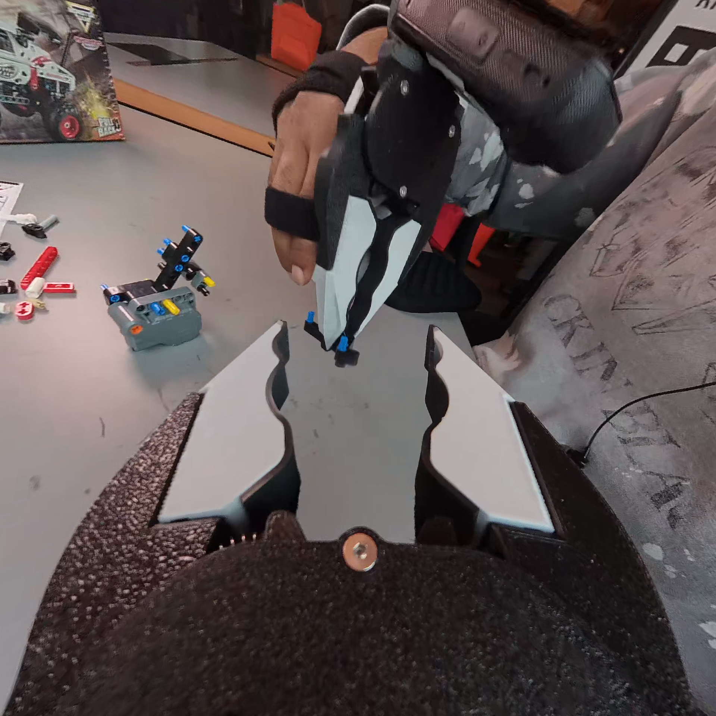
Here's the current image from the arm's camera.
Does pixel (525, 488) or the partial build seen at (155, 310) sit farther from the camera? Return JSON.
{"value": "partial build seen at (155, 310)"}
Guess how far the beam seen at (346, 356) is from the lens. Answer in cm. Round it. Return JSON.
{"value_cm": 20}
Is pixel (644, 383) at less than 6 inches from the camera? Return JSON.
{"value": false}
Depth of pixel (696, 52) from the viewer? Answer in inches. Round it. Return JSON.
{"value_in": 18}
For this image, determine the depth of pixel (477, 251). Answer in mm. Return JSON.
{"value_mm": 2450}
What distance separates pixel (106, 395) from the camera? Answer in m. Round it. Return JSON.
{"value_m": 0.19}
